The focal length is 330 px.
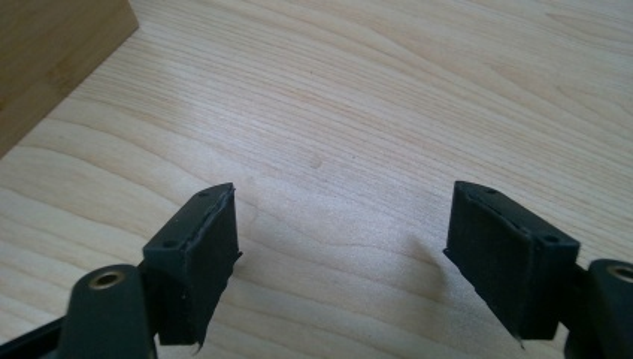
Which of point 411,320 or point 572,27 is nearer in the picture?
point 411,320

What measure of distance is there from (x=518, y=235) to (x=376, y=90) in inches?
3.76

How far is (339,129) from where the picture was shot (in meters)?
0.134

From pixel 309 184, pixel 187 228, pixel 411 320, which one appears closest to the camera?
pixel 187 228

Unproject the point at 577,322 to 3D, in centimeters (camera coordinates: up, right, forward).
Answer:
(-2.8, 5.0, 6.2)

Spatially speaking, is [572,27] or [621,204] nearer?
[621,204]

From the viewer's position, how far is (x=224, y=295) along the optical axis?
10.2 centimetres

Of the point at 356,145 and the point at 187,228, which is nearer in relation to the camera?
the point at 187,228

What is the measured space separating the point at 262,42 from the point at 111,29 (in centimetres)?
6.7

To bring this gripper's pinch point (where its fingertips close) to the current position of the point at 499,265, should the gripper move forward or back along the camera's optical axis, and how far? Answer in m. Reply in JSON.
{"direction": "back", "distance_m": 0.040}

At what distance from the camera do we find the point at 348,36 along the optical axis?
161 mm

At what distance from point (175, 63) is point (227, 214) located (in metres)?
0.098

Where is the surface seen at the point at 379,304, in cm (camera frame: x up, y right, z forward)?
(-4.0, 2.0, 10.3)

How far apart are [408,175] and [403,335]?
5.7 centimetres

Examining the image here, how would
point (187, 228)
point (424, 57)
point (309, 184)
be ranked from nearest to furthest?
point (187, 228)
point (309, 184)
point (424, 57)

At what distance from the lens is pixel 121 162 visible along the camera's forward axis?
0.402 feet

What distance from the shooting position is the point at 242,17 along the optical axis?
16.5cm

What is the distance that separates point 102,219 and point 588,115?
203 mm

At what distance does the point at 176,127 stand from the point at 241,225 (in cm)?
5.1

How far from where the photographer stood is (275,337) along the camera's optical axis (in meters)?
0.097

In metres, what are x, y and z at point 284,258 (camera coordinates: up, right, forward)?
(-0.026, -0.011, 0.108)

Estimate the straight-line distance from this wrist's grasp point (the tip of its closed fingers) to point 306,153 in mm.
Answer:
26

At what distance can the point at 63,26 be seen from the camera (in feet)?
0.412

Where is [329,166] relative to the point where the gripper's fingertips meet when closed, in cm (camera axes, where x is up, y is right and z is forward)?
(1.1, -0.4, 1.3)

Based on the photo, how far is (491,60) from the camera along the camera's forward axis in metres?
0.158

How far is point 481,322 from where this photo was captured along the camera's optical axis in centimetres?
10.1

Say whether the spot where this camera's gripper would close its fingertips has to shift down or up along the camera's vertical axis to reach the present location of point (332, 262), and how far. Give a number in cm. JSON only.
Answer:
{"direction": "down", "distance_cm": 2.1}
